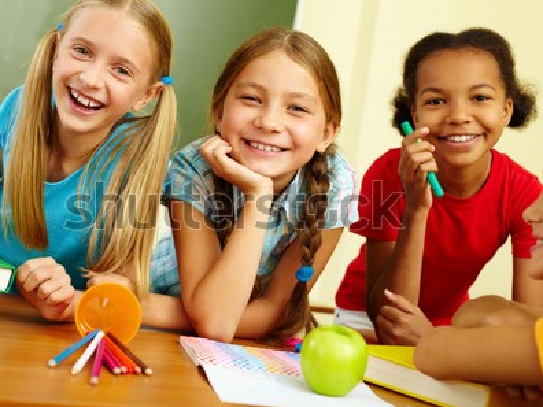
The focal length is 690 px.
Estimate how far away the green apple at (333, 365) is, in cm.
70.9
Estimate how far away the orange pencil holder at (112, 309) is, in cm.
81.0
